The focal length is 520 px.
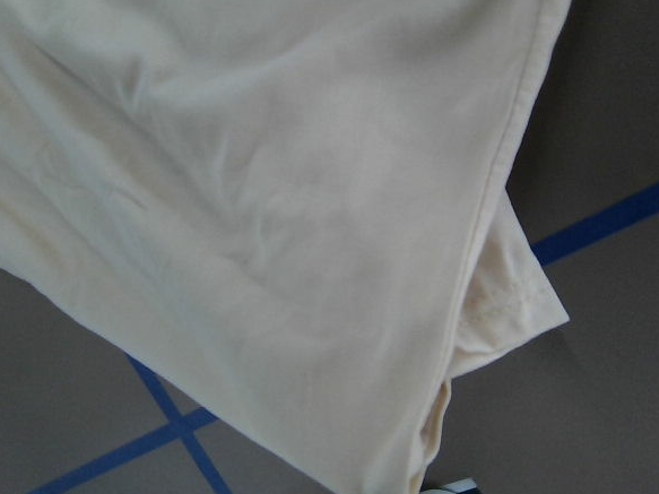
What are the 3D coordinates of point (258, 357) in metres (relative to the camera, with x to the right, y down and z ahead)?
(-0.029, 0.045, 0.213)

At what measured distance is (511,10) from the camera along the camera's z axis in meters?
0.181

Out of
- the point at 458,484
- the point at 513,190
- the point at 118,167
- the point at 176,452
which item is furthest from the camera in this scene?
the point at 176,452

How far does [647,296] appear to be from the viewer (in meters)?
0.202

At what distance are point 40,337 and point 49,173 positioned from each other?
109 millimetres

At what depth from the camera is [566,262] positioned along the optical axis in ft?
0.675

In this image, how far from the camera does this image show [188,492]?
30.0 centimetres

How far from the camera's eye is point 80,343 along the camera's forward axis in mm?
293

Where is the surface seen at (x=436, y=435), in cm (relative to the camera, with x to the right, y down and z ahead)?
(3.5, 6.2, 17.3)

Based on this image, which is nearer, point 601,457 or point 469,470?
point 601,457

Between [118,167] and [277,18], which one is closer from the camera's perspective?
[277,18]

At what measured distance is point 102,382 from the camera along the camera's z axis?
29.6cm

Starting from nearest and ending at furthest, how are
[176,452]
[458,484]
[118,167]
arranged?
[118,167] < [458,484] < [176,452]

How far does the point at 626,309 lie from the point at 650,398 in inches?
1.59

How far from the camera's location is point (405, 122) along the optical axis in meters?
0.198

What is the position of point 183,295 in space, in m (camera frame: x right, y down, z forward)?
(-0.062, 0.021, 0.223)

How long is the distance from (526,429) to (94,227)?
0.710 feet

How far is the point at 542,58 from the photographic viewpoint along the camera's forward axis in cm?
18.3

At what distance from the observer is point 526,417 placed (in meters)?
0.230

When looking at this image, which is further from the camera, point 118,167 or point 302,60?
point 118,167

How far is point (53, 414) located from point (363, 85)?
0.269 m

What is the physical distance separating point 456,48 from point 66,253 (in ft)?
0.661

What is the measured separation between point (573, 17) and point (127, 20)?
0.176 metres
